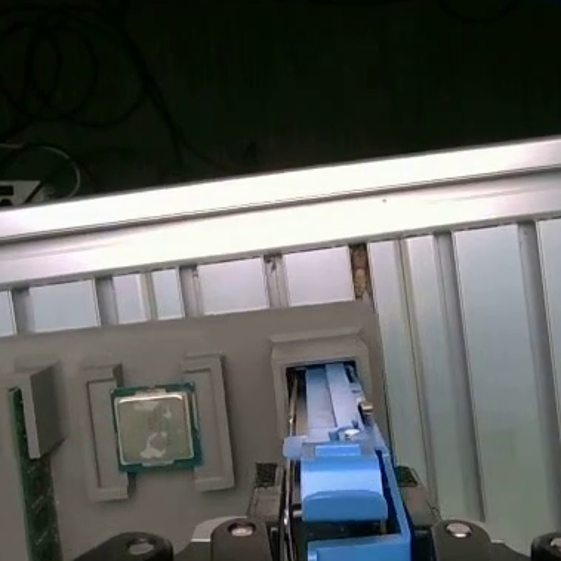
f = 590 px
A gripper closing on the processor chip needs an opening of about 34 millimeters.
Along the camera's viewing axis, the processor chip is 253 millimeters out.
